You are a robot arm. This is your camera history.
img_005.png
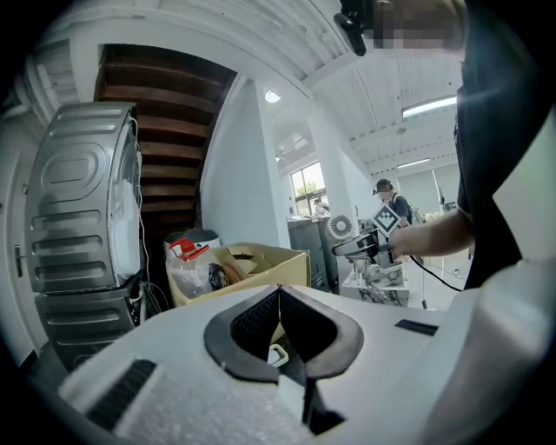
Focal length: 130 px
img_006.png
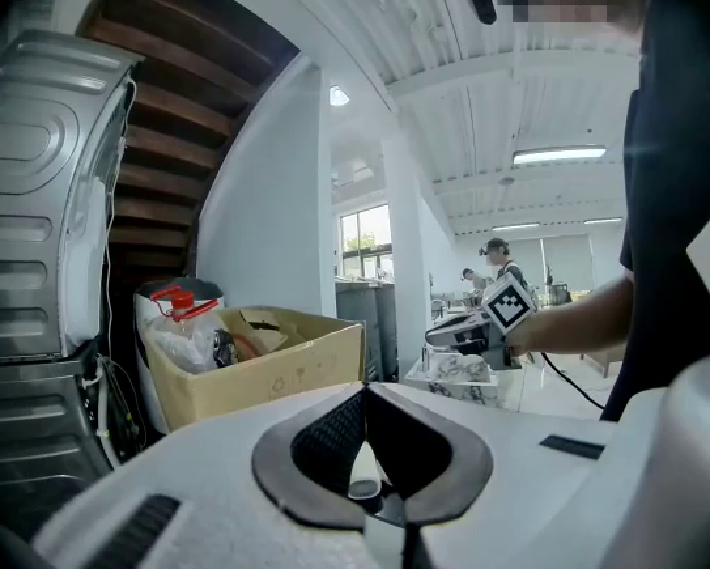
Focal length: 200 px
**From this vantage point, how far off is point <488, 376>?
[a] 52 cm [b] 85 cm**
[b]

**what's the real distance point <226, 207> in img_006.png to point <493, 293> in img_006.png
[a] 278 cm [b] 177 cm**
[b]

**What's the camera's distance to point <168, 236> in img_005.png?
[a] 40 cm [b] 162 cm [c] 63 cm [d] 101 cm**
[d]

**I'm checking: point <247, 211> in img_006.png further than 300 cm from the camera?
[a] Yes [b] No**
[b]

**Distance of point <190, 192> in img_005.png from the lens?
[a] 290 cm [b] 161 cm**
[b]

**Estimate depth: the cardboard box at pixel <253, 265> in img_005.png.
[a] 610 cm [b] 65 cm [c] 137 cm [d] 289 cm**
[b]

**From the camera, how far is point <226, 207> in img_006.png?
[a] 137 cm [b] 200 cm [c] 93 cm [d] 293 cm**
[a]

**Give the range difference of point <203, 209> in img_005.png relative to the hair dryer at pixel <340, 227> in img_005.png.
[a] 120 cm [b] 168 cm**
[b]

